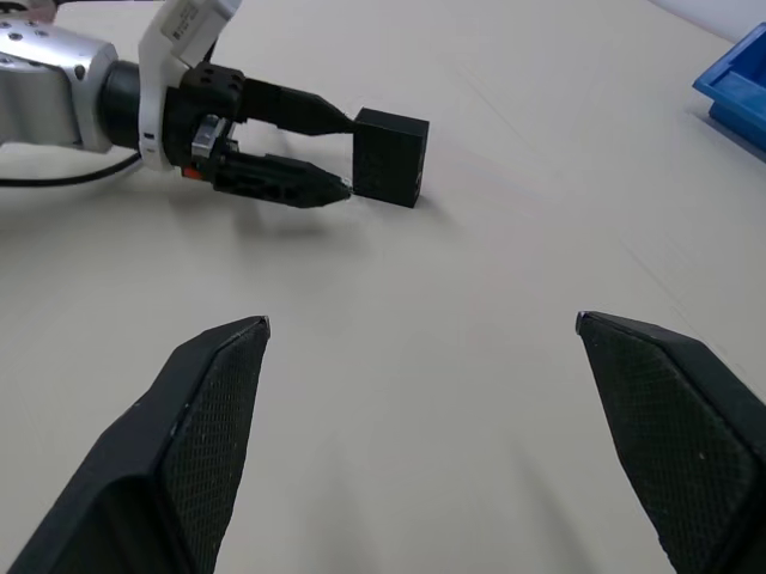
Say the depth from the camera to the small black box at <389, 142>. approximately 29.0cm
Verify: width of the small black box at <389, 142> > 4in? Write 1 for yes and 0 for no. 0
